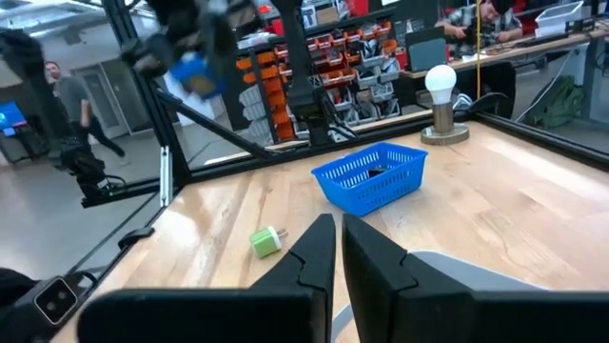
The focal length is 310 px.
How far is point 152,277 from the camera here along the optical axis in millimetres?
429

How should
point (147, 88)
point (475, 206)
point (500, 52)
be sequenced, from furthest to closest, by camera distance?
point (500, 52) → point (147, 88) → point (475, 206)

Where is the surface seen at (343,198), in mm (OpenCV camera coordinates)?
(55, 37, 445)

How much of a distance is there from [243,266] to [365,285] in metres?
0.36

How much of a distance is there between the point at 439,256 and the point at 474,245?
0.15 metres

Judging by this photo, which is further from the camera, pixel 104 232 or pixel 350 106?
pixel 104 232

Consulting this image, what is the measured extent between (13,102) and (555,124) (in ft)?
20.09

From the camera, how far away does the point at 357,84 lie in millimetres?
2211

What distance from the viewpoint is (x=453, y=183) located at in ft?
1.56

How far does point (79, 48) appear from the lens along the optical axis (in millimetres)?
3890

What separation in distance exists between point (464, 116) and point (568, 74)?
2.44 m

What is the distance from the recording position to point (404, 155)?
0.51m

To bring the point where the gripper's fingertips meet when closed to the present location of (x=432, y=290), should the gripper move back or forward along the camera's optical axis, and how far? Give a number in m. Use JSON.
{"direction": "back", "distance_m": 0.052}

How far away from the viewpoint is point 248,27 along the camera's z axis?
0.40 meters

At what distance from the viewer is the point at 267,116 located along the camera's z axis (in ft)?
8.76

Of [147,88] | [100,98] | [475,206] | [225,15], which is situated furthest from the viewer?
[100,98]

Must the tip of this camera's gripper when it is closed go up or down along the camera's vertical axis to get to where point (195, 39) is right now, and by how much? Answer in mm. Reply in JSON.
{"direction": "up", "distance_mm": 182}

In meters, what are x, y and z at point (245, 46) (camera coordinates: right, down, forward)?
(-0.484, -1.015, 2.455)

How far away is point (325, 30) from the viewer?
210.6cm

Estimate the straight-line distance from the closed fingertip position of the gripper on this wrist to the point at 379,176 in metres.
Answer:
0.34

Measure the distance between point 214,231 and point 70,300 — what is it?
205 mm

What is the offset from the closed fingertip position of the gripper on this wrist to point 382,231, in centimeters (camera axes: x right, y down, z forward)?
(8.9, 5.8, 29.5)

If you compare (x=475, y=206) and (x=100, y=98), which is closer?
(x=475, y=206)

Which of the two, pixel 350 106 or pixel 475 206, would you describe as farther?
pixel 350 106

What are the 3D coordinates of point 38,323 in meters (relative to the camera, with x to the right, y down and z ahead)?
(-0.315, 0.177, 0.358)

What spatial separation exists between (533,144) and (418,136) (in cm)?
22.8

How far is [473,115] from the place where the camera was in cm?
72.1
